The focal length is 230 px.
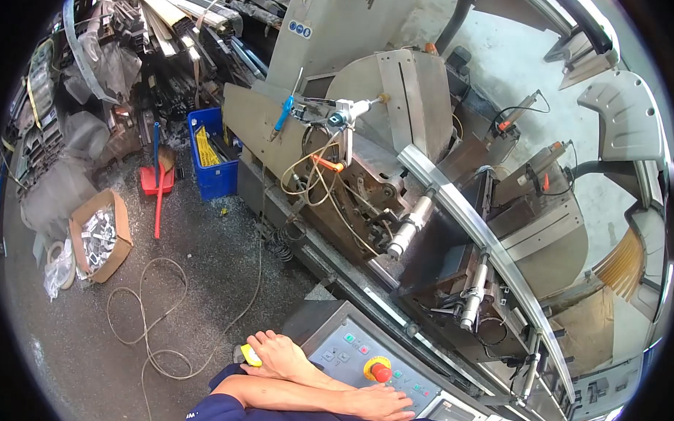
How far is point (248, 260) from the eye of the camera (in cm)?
143.1

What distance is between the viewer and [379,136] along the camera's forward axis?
0.805 metres

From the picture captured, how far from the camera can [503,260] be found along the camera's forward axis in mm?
668

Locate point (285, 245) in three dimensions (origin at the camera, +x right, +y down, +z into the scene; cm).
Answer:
(-26.9, 18.4, 115.2)

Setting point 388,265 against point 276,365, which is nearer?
point 276,365

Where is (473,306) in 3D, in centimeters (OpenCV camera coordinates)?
(37.6, 26.4, 49.5)

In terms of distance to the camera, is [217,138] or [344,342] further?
[217,138]

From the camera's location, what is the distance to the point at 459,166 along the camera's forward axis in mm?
692

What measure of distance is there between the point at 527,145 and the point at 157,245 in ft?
11.900

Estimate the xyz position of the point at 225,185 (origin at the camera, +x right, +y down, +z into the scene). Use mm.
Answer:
(-802, -181, 1479)

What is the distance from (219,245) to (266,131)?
92.8 centimetres

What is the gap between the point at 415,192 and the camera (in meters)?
0.687

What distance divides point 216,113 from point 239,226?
991 millimetres

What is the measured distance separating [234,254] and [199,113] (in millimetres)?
1164

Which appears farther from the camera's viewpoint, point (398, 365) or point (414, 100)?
point (414, 100)

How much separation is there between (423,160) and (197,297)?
1440mm

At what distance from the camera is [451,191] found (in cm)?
71.0

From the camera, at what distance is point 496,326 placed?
60.9cm

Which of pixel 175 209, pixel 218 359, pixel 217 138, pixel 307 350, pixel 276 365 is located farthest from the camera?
pixel 217 138

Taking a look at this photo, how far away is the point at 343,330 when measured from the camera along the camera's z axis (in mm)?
432

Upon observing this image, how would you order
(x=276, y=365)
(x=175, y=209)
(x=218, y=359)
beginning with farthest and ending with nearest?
(x=175, y=209), (x=218, y=359), (x=276, y=365)

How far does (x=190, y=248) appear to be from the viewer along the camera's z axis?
1280mm

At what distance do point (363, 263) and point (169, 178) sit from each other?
1.561 metres
